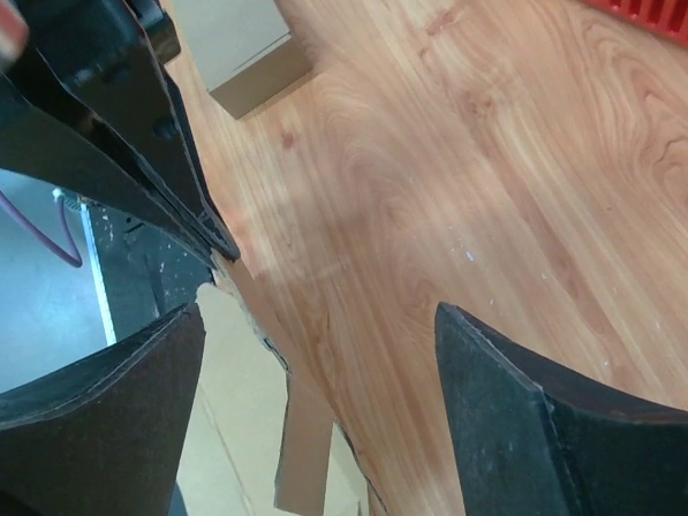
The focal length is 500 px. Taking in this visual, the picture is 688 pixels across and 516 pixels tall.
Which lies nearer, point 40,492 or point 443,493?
point 40,492

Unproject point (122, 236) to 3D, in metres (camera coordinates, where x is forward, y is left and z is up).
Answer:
(0.492, 0.226, 0.022)

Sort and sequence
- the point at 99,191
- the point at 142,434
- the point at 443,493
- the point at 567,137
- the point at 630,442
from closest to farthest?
1. the point at 630,442
2. the point at 142,434
3. the point at 99,191
4. the point at 443,493
5. the point at 567,137

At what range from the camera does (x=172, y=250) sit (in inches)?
18.60

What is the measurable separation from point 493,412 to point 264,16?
0.430m

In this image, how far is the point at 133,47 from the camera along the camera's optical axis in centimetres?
10.9

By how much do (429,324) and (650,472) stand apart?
1.076 ft

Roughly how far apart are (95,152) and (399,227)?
0.293m

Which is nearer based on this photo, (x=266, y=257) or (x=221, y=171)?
(x=266, y=257)

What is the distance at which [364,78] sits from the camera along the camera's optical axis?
446 mm

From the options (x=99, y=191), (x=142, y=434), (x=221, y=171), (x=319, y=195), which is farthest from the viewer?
(x=221, y=171)

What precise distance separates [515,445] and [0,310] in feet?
2.000

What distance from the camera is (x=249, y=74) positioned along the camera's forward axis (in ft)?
1.442

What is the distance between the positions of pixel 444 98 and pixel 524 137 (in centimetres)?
7.5

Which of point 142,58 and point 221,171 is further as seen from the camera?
point 221,171

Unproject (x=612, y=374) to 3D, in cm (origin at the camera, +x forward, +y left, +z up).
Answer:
(33.3, -17.6, -7.7)

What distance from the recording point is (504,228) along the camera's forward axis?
37.6cm

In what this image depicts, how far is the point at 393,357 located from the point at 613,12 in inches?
11.85

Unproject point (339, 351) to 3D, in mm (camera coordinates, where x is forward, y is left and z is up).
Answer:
(398, 4, -75)

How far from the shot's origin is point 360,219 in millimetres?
418

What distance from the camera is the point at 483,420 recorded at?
10.5cm

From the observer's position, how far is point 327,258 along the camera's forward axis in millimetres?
419

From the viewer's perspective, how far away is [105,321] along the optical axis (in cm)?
47.8
